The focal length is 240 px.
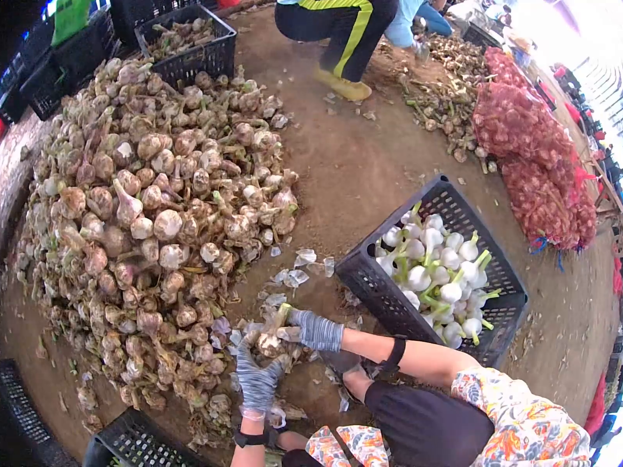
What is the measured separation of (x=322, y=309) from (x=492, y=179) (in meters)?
0.92

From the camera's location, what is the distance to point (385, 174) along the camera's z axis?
2.384ft

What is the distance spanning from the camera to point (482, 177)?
2.655 feet

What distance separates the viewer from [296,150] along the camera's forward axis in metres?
0.72

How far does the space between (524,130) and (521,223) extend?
1.403 feet

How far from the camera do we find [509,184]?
2.572ft

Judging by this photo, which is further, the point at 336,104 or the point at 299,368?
the point at 336,104

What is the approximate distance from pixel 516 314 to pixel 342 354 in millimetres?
475

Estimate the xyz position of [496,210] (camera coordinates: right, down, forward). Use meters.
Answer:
(0.783, -0.104, 0.790)

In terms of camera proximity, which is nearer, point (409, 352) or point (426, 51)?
point (409, 352)

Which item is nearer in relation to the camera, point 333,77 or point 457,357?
point 457,357

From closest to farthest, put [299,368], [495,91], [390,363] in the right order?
[390,363] < [299,368] < [495,91]

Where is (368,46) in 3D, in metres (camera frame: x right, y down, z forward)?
(0.173, -0.618, 0.590)

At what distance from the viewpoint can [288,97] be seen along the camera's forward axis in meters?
0.81

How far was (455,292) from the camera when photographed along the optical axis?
1.560 feet

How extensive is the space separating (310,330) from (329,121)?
667 mm

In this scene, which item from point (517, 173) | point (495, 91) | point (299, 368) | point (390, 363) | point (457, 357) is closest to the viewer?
point (457, 357)

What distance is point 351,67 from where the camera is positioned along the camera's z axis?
69.4 centimetres

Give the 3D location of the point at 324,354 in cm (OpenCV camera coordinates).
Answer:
(2.8, 29.3, 52.7)

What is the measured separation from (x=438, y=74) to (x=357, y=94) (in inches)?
27.73

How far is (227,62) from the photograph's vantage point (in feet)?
2.29

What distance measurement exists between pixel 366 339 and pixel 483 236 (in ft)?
1.28

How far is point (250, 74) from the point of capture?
81.4cm
